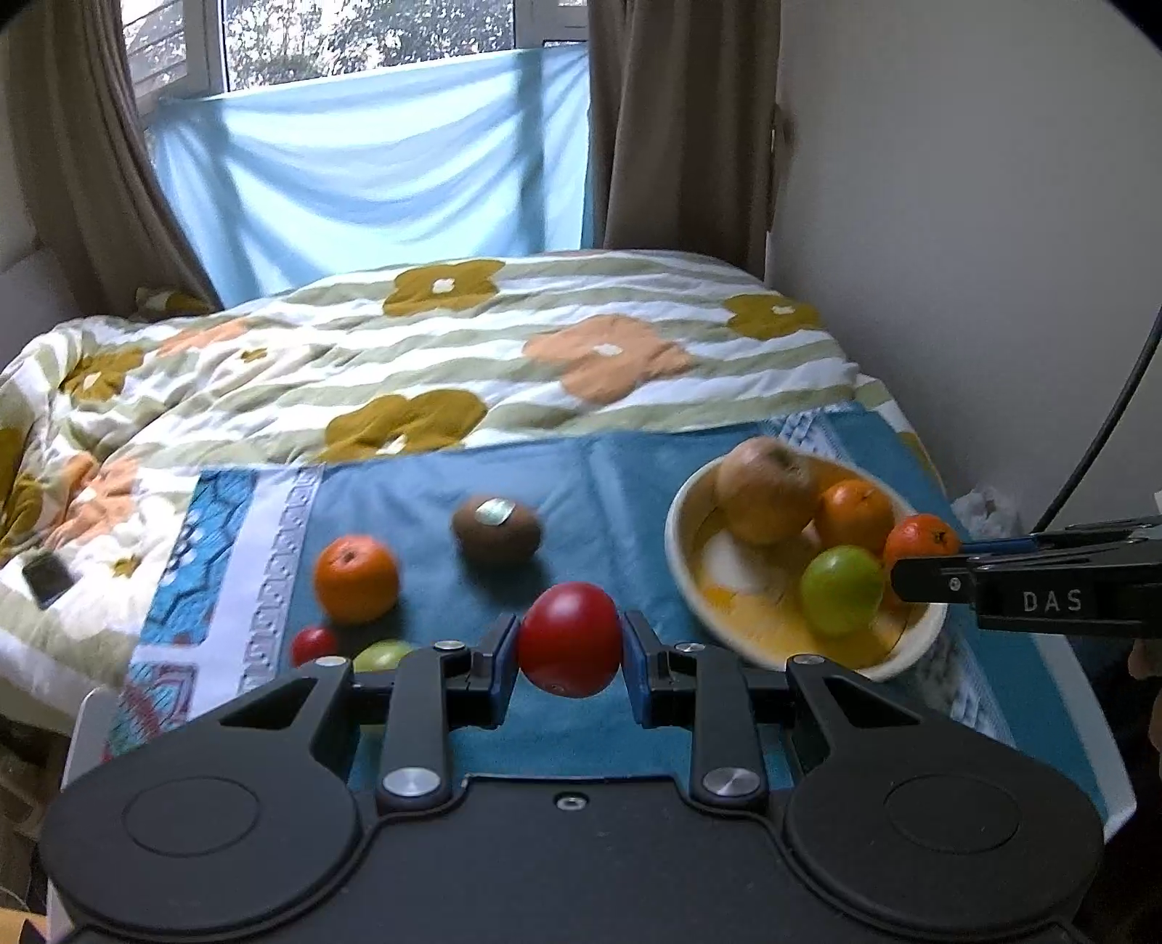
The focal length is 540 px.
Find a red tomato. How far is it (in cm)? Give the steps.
Pixel: (571, 640)
Edges: (570, 582), (570, 698)
Span in pixels = 698 - 582 = 116 px
Actual span ≈ 3.1 cm
Distance from the camera = focal length · actual span / span in pixels = 540 · 3.1 / 116 = 14.4 cm
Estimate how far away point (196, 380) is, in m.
0.897
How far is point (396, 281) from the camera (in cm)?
117.3
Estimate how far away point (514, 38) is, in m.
1.104
